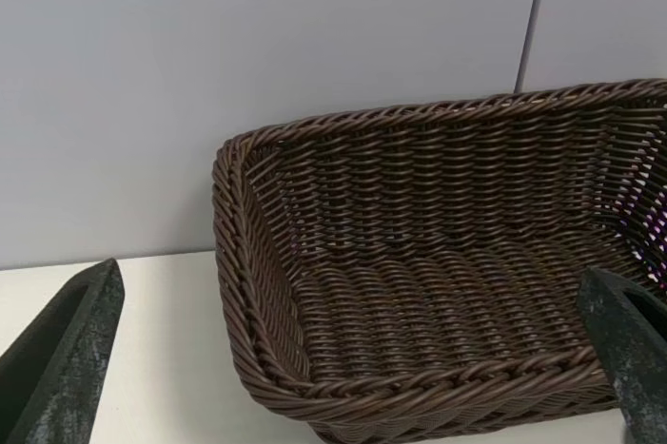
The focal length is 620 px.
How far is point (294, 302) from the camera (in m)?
0.387
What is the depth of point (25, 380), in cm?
8.8
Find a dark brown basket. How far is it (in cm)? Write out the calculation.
Pixel: (418, 221)
Edge pixels: (538, 92), (580, 412)
Span in the image = √((580 - 538)² + (412 - 92)²) = 323 px
Physical span ≈ 18.9 cm
Distance from the camera = focal length · physical span / span in the image = 620 · 18.9 / 323 = 36.3 cm
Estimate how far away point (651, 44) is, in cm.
35.6
